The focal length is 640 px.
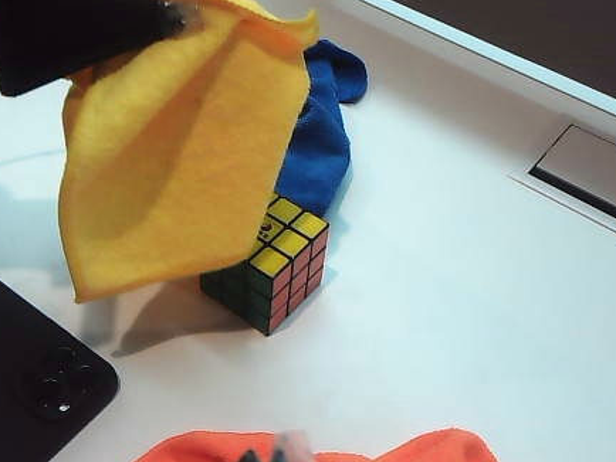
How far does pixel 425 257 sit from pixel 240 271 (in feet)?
0.48

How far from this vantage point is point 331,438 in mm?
362

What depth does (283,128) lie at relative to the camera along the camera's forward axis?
0.33m

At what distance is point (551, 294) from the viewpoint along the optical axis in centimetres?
44.5

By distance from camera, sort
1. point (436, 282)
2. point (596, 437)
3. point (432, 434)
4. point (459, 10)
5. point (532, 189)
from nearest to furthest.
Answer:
point (432, 434)
point (596, 437)
point (436, 282)
point (532, 189)
point (459, 10)

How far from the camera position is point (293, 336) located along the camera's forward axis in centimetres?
40.4

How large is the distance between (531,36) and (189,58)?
40.6 cm

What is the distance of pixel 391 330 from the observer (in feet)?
1.36

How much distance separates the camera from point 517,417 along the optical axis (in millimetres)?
380

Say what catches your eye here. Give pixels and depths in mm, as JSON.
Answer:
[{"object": "rag", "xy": [171, 166], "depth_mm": 322}, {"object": "cube", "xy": [270, 264], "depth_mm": 367}]

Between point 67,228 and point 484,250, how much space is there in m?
0.29

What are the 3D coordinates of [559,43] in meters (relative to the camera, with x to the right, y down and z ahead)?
(0.230, -0.172, 0.580)

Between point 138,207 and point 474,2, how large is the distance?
0.43 metres

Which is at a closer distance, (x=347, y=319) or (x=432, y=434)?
(x=432, y=434)

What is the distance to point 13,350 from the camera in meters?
0.37

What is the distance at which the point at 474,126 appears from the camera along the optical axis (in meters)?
0.57

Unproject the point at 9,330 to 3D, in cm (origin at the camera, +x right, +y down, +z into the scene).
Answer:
(-17.1, 5.7, 38.0)
